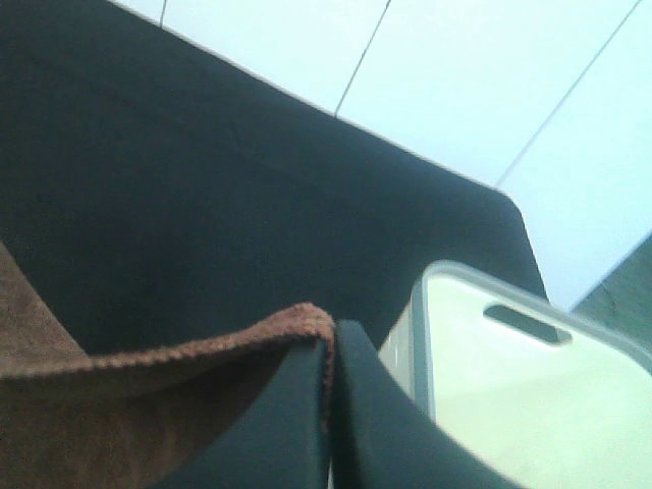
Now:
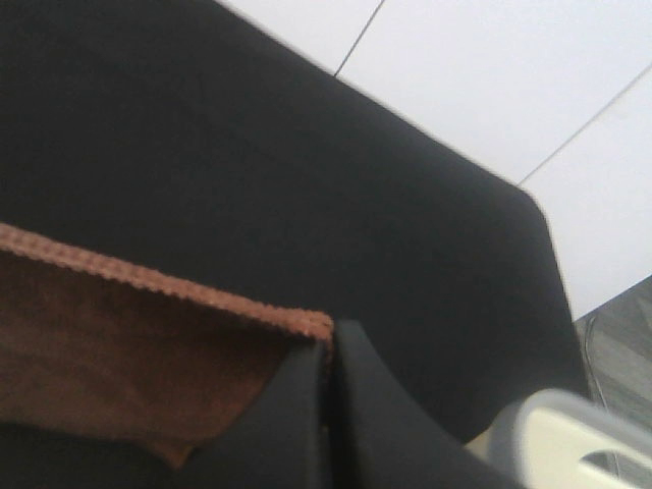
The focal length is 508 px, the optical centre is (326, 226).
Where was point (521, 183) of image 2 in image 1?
[497, 186]
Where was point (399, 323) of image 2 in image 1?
[395, 276]
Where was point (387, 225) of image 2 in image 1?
[383, 215]
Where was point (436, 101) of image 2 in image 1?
[417, 128]
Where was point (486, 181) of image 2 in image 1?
[464, 184]
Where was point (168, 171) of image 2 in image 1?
[227, 184]
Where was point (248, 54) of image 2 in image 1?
[270, 107]
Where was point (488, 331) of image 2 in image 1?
hidden
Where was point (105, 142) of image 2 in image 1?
[186, 168]
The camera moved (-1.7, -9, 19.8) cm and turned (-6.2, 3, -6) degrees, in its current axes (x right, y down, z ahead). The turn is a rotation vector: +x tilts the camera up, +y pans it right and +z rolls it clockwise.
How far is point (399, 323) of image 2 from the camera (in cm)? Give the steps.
Match in image 1: (395, 276)
Lens distortion: small
Corrected for the turn = (395, 276) rotated by (6.2, -3, 6) degrees = (365, 226)
Shift in y = 226 − 323 = -97 px
Pixels from centre = 226 − 226 = 0 px
Depth = (focal length × move down − pixels from centre × move ahead) / shift = (508 × (-9) − 0 × 19.8) / (-97) = (-4572 − 0) / (-97) = -4572 / (-97) = 47.1 cm
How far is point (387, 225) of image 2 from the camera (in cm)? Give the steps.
Match in image 1: (383, 215)
Lens distortion: small
Corrected for the turn = (383, 215) rotated by (6.2, -3, 6) degrees = (360, 165)
Shift in y = 165 − 225 = -60 px
Pixels from centre = 165 − 226 = -61 px
Depth = (focal length × move down − pixels from centre × move ahead) / shift = (508 × (-9) − (-61) × 19.8) / (-60) = (-4572 − (-1207.8)) / (-60) = -3364.2 / (-60) = 56.1 cm
